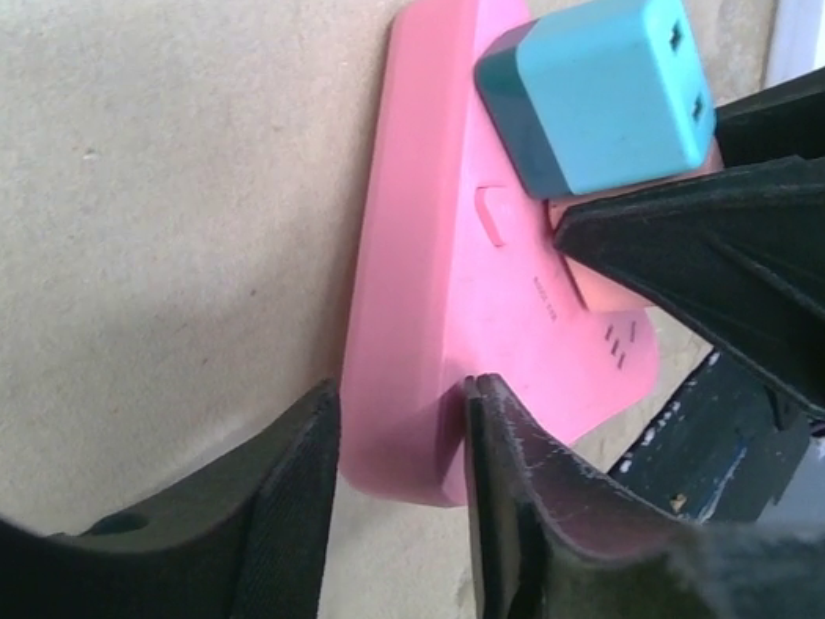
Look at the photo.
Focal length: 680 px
Query: Scanning the image left to right, which of the pink socket strip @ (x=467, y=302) or the teal charger would the arm reach last?
A. the pink socket strip B. the teal charger
Result: B. the teal charger
Query: For someone standing behind the camera and looking the same way, is the teal charger to their right or left?
A. left B. right
Result: B. right
Query: If a gradient fades the image to black at its top edge, which of the pink socket strip or the teal charger would be dimmed more?
A. the pink socket strip B. the teal charger
Result: B. the teal charger
